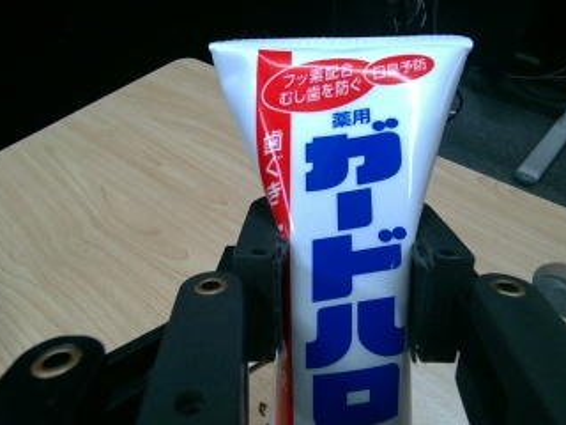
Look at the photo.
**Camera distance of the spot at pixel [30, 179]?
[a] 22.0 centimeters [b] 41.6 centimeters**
b

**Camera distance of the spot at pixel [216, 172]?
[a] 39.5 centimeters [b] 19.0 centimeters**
a

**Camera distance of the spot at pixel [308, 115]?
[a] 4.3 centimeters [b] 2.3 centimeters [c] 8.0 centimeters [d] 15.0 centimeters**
c

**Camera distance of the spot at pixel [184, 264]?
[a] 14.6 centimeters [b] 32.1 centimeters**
b

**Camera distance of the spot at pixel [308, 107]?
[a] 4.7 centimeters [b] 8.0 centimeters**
b

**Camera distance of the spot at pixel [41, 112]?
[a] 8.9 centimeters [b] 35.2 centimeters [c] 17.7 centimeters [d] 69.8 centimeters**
d

